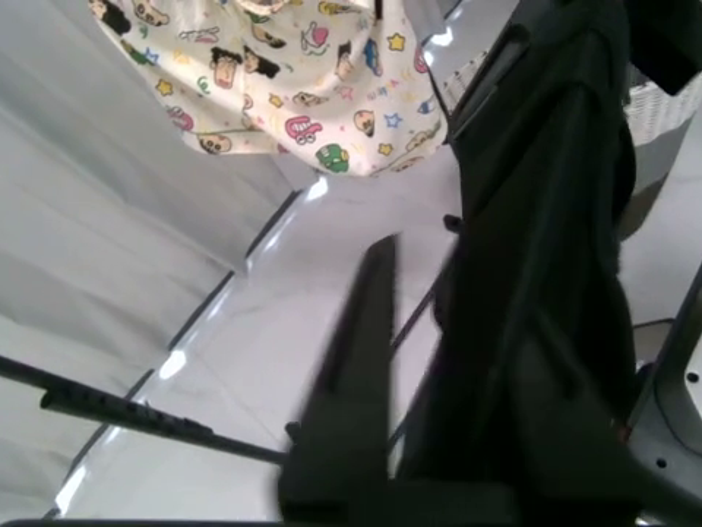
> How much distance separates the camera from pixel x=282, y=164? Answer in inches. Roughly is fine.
Around 67in.
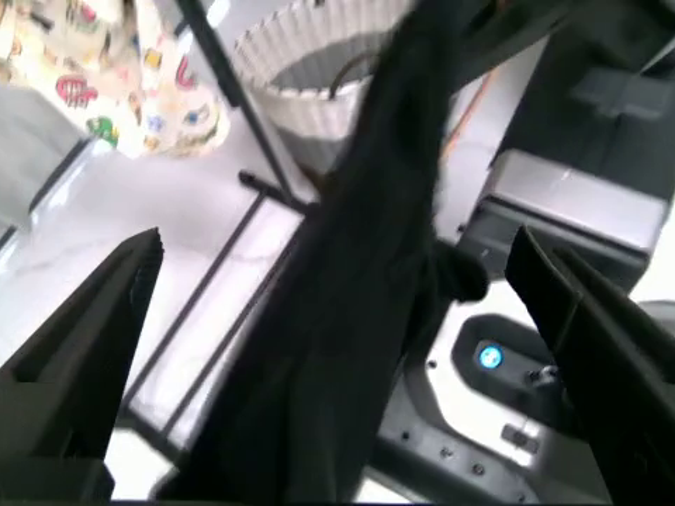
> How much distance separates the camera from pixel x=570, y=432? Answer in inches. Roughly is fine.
Around 14in.
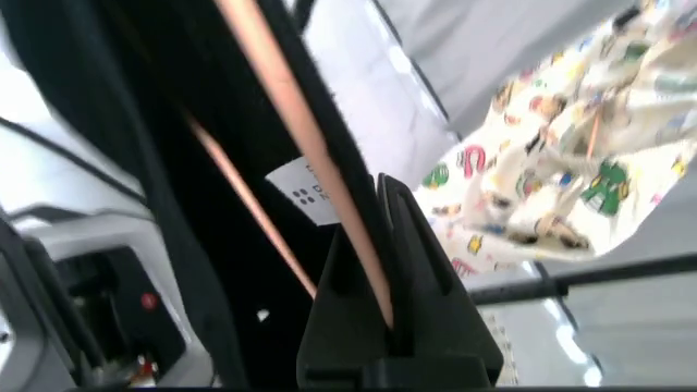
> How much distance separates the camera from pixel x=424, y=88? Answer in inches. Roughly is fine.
Around 63in.
